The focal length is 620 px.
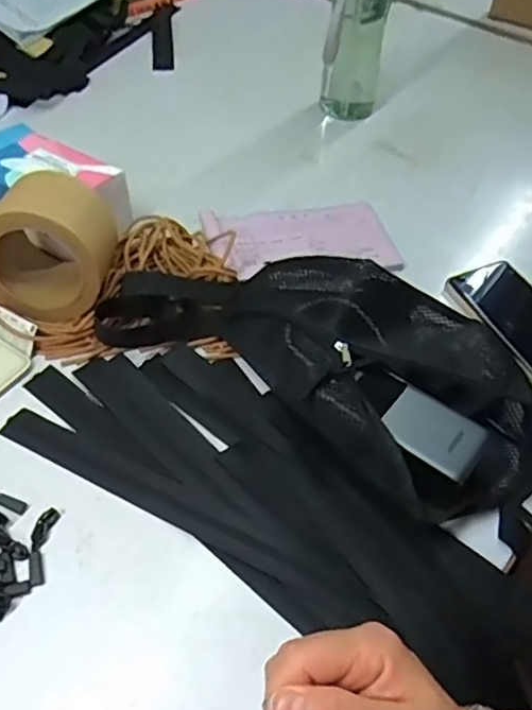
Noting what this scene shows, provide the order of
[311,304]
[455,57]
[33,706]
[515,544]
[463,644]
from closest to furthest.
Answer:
[33,706], [463,644], [515,544], [311,304], [455,57]

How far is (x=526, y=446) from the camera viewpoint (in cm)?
48.6

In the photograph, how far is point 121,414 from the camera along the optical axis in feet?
1.64

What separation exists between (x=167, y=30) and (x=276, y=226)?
0.46m

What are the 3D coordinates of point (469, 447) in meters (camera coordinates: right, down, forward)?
(0.145, 0.067, 0.439)

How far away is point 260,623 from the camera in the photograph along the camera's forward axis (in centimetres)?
39.5

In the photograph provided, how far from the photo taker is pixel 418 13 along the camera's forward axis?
1.11m

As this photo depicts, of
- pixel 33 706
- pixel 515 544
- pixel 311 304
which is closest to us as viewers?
pixel 33 706

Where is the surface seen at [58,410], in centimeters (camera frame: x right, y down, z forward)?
(-17.0, 4.7, 50.5)

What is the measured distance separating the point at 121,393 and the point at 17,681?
22.9 cm

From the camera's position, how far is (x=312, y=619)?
0.40m

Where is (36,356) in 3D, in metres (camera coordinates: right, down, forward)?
(-0.200, 0.003, 0.541)

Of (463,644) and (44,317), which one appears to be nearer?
(463,644)

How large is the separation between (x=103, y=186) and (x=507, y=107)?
85.5 cm

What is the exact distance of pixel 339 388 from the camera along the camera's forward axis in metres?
0.47

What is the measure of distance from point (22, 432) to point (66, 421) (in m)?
0.03

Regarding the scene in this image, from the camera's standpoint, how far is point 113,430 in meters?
0.49

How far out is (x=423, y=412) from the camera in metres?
0.46

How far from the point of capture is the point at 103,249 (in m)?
0.55

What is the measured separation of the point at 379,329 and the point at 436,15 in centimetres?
77.7

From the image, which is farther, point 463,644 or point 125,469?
point 125,469

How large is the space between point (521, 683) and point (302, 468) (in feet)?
0.69
